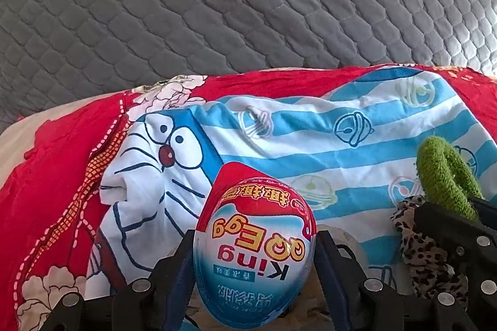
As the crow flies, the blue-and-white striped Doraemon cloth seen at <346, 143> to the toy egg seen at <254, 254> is 0.16 m.
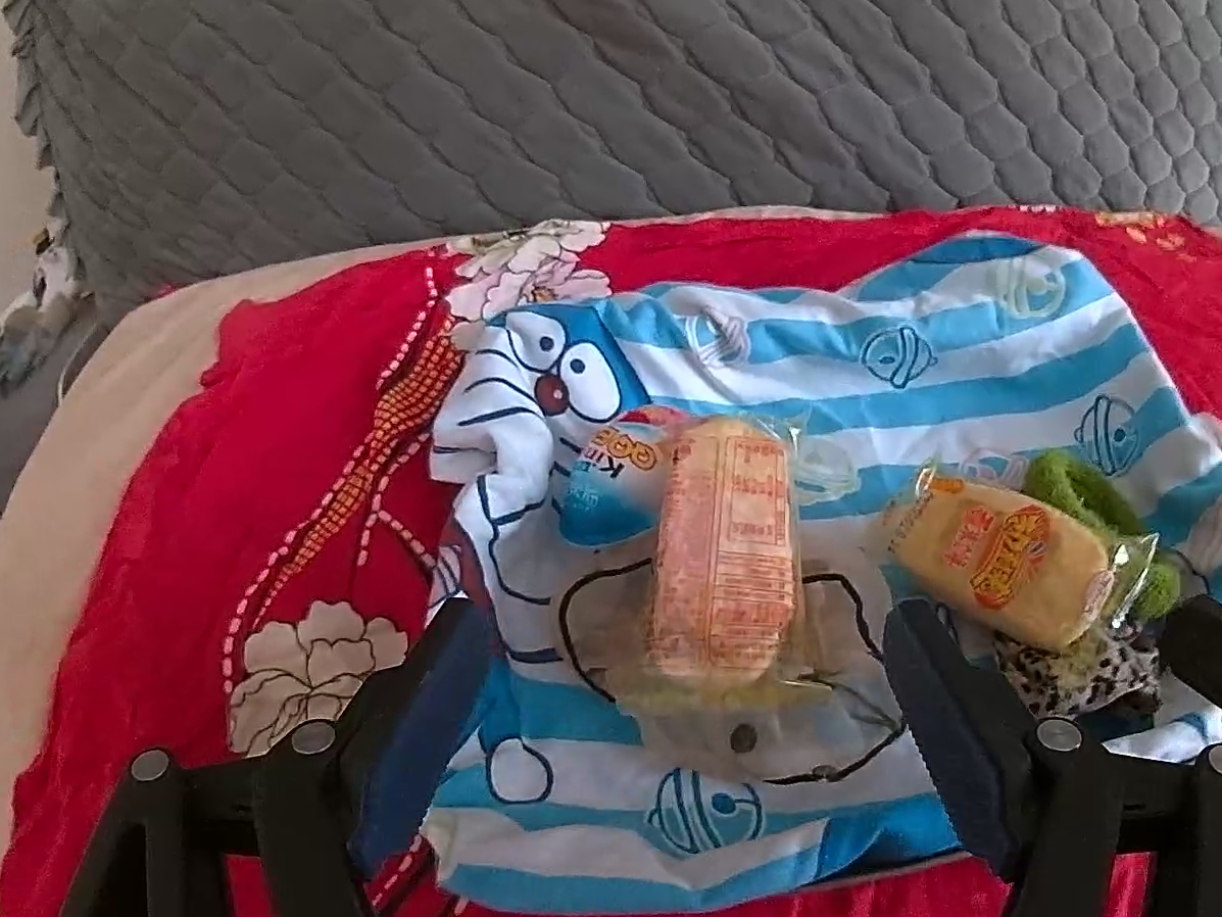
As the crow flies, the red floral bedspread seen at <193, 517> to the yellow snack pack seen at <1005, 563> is 0.35 m.
